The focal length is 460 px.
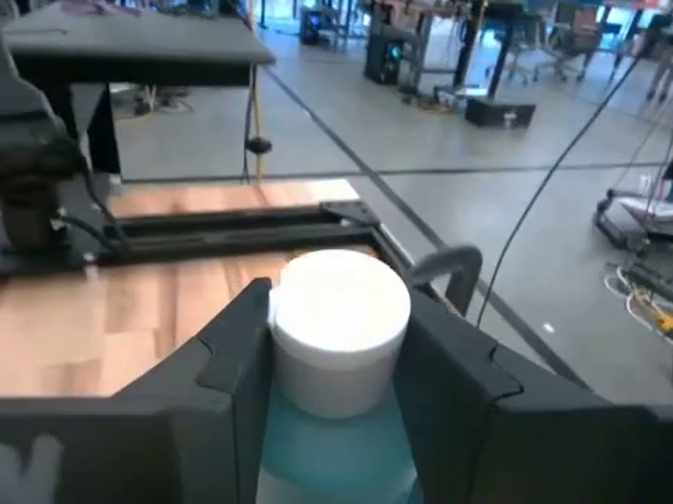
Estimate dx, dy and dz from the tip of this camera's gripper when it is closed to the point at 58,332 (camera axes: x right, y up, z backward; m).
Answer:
(-0.241, -0.050, -0.260)

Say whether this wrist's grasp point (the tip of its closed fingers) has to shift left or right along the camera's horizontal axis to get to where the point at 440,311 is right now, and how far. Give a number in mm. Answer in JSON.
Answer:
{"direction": "right", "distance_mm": 19}

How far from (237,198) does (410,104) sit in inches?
166.55

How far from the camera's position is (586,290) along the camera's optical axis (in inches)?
82.86

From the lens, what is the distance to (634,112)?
4.783m

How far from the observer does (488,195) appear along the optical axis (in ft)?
9.411

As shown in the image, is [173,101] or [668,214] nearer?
[668,214]

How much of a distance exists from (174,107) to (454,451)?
4.093 metres

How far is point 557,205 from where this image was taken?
2.854 meters

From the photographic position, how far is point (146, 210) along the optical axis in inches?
21.82

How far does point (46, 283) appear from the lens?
41.8cm

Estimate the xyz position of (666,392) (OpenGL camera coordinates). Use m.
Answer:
(1.112, -0.477, -1.626)

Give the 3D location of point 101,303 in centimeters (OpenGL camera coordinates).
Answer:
(-22.1, -4.8, -40.7)

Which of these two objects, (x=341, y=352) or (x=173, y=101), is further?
(x=173, y=101)

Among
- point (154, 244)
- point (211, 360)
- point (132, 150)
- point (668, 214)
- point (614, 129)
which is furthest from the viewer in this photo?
point (614, 129)

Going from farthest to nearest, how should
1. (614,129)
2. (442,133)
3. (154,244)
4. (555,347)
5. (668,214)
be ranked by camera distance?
(614,129)
(442,133)
(668,214)
(555,347)
(154,244)

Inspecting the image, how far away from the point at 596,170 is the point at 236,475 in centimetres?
391.6

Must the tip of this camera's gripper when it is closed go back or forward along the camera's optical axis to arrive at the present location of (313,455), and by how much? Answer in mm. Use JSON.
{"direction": "back", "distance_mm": 19}

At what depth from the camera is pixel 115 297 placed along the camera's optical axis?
0.417 m

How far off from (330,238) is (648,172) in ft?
12.130

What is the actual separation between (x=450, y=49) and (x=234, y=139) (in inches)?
106.72

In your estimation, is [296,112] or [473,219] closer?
[473,219]

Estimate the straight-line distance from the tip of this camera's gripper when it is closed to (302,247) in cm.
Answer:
42.0

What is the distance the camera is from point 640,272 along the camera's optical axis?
220.9 centimetres

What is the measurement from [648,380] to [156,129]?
3.160 m

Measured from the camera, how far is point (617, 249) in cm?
245.6

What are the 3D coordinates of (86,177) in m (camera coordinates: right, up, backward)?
(-0.248, 0.074, -0.428)
